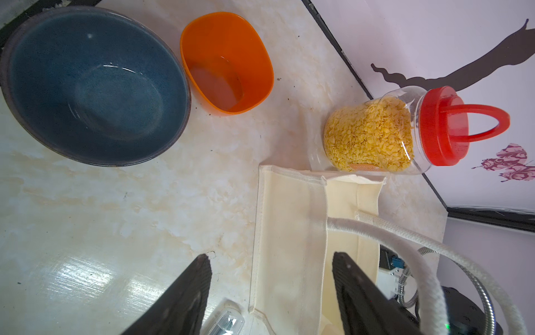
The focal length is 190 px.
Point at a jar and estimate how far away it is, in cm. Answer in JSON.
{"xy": [404, 133], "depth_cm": 28.8}
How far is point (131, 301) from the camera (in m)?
0.235
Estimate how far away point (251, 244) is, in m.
0.318
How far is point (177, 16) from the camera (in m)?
0.269
